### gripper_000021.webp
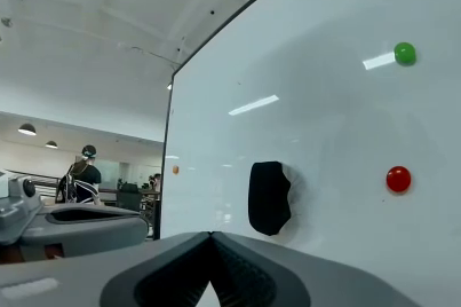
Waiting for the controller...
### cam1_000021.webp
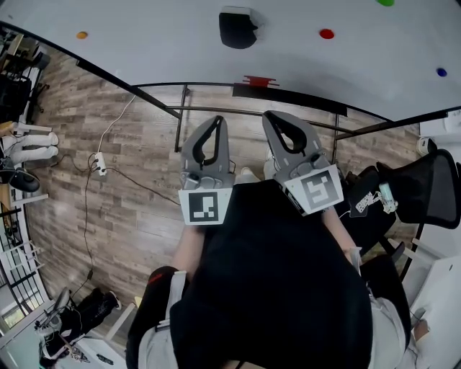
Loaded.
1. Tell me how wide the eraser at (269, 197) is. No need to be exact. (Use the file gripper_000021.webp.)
60 millimeters
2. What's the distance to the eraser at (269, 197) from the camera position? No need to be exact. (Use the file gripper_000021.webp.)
245 millimeters
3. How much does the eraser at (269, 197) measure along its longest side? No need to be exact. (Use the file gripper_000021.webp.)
114 millimeters
